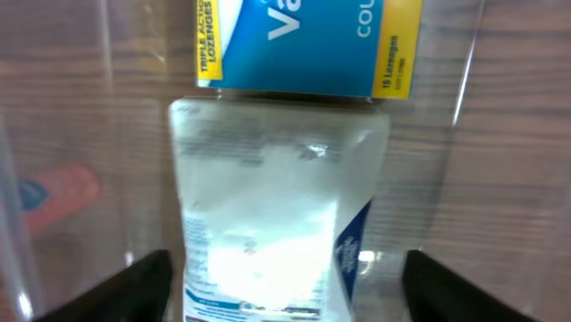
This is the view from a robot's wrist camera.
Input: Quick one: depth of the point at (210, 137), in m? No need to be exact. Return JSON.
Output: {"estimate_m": 0.10}
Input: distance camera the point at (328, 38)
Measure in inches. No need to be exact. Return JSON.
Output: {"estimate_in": 4}
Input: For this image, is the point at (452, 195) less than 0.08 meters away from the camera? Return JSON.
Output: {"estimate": false}
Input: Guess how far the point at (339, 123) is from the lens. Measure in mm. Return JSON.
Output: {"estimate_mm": 94}
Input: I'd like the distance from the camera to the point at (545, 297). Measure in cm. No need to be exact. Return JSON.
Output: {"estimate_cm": 15}
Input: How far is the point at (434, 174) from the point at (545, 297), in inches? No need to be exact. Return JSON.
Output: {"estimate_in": 3}
